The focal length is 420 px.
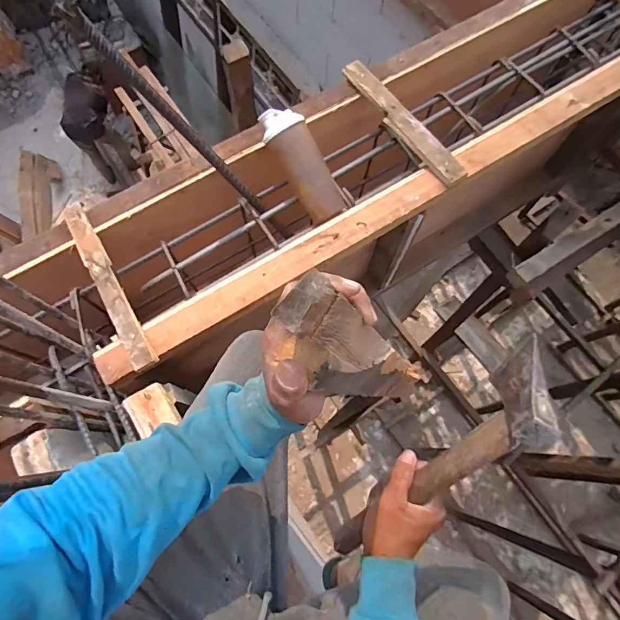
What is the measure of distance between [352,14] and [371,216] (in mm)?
1656

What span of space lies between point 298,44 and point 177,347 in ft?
7.161

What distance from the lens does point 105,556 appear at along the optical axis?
0.327m

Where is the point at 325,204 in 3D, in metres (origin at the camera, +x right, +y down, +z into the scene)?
(0.027, -0.197, 0.771)

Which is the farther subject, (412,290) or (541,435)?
(412,290)

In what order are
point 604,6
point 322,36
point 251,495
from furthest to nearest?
point 322,36 > point 604,6 > point 251,495

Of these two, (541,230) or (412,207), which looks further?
(541,230)

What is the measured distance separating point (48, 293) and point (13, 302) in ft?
0.194

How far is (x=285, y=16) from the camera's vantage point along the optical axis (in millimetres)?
2230

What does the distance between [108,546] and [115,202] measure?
23.08 inches

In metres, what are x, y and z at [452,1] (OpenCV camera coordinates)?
(0.452, -0.992, 1.339)

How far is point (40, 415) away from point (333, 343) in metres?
0.493

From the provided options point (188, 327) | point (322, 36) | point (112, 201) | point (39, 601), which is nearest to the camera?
point (39, 601)

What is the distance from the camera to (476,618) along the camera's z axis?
1.783ft

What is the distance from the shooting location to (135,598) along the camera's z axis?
430 mm

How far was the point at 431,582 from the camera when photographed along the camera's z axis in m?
0.562

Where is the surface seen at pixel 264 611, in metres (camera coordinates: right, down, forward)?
(-0.052, 0.330, 0.470)

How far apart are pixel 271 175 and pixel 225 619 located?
2.210 ft

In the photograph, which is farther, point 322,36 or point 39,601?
point 322,36

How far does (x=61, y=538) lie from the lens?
0.313m

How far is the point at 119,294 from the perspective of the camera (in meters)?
0.658

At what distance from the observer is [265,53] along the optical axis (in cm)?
249.6

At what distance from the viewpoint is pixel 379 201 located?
0.745 metres
